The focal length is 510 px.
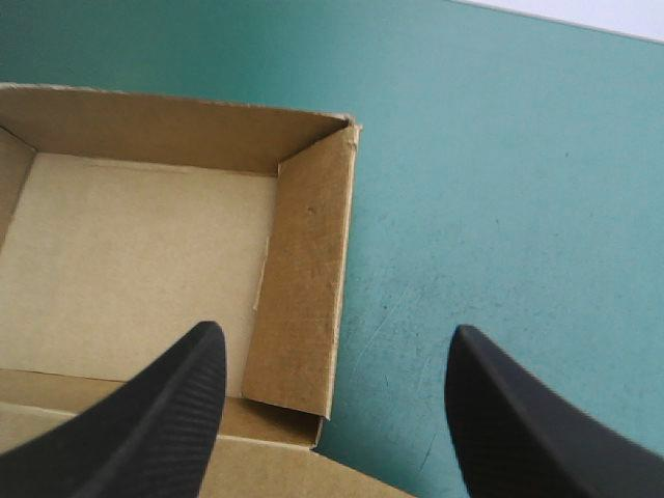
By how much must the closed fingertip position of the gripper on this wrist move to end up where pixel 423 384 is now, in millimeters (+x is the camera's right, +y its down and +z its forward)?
(67, 85, 255)

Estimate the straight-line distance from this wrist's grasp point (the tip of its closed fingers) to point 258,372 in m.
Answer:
0.248

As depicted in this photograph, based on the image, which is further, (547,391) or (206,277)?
(206,277)

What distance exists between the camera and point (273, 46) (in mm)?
476

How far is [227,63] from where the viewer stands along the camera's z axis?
471 mm

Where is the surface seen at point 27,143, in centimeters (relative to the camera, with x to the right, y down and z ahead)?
(-23.8, -6.4, 40.6)

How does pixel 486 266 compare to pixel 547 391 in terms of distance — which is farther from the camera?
pixel 486 266

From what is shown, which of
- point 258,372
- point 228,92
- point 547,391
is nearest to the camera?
point 547,391

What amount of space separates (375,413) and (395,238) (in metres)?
0.134

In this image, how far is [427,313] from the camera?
39.3cm

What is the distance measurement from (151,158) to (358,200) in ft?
0.558

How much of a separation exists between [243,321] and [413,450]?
0.153 metres

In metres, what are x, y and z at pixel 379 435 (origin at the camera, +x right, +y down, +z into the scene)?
(0.034, 0.150, 0.368)

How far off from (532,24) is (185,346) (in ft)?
1.562

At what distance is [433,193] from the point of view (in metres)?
0.424

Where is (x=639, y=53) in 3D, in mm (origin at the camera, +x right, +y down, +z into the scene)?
(275, -153, 460)

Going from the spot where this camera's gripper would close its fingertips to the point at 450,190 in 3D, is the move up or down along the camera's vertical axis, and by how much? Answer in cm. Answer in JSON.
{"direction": "up", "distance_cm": 6.1}

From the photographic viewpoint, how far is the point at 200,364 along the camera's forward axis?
10.0 centimetres

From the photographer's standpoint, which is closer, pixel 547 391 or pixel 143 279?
pixel 547 391

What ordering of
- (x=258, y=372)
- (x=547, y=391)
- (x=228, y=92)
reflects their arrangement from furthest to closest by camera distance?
(x=228, y=92), (x=258, y=372), (x=547, y=391)

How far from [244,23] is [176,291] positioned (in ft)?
0.855

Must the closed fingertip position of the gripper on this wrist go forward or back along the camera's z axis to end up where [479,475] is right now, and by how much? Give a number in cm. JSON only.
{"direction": "back", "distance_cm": 2.3}

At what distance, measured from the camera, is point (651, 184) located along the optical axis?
1.379 ft

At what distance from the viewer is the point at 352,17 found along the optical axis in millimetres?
484

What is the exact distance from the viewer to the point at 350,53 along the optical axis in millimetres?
471

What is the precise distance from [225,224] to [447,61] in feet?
0.808

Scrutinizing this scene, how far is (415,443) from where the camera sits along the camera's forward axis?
0.365 metres
